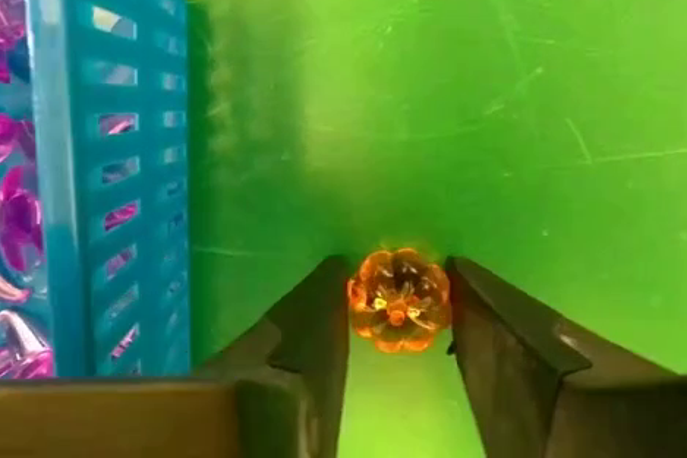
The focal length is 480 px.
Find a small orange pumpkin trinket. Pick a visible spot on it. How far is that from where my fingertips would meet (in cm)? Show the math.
Where the fingertips would meet: pixel (399, 281), depth ≈ 11.0 cm
Small orange pumpkin trinket: pixel (399, 299), depth ≈ 9.7 cm
Forward = object depth − fingertip depth = 9.7 − 11.0 = -1.3 cm
Right of the fingertips ≈ -0.1 cm
Down from the fingertips ≈ 0.1 cm
Total distance = √(forward² + right² + down²) = √((-1.3)² + (-0.1)² + 0.1²) = 1.3 cm
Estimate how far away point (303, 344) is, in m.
0.07
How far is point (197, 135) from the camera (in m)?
0.11
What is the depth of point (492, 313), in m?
0.08
